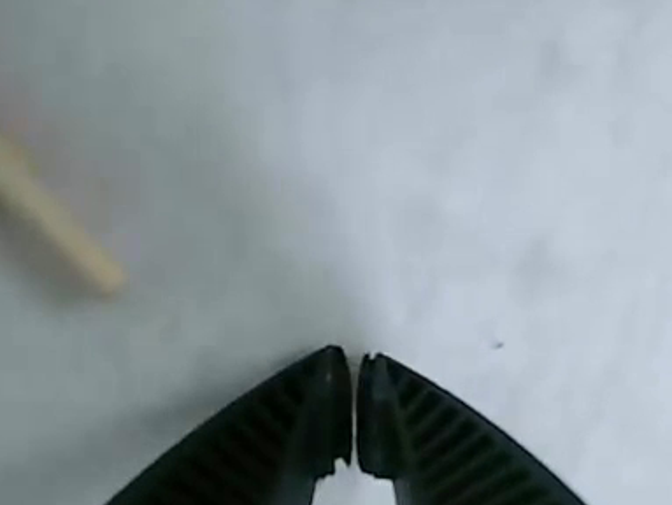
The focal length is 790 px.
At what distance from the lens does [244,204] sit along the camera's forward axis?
0.144 meters

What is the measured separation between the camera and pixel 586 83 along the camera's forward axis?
15.4cm

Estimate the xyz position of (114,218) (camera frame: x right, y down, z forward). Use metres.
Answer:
(-0.037, -0.006, 0.140)

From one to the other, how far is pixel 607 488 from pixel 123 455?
0.101 meters

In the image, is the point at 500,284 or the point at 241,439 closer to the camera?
the point at 241,439

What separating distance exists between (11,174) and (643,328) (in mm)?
124

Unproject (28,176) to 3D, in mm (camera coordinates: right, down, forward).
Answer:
(-50, -12, 135)

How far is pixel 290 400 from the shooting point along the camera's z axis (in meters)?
0.121

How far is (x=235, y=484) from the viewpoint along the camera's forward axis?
4.06 inches

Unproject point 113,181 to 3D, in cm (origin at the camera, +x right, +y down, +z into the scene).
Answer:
(-3.7, -1.2, 13.9)

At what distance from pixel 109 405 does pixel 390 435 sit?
0.184ft

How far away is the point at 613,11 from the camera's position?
154 mm

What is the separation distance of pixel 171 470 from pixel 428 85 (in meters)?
0.083

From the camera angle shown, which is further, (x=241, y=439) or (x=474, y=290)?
(x=474, y=290)

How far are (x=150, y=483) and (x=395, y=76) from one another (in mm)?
83

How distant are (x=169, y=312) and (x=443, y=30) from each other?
72mm

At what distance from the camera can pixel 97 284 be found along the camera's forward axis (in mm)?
137

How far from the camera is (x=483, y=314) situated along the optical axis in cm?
15.5

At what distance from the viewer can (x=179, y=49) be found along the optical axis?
0.456ft

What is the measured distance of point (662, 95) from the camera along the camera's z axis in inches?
6.21
